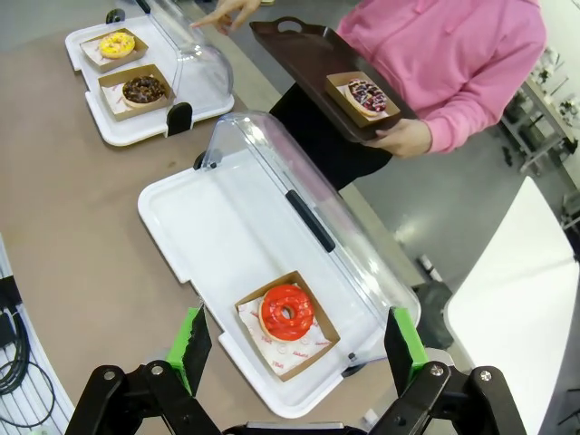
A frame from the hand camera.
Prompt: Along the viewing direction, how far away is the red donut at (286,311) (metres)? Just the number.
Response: 0.527

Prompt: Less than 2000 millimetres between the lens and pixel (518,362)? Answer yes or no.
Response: Yes

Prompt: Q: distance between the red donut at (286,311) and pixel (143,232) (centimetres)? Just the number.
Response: 27.5

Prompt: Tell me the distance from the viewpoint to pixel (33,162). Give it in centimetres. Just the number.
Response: 48.2

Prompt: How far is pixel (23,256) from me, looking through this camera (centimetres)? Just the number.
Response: 41.1

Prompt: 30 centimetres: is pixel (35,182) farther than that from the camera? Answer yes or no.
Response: Yes

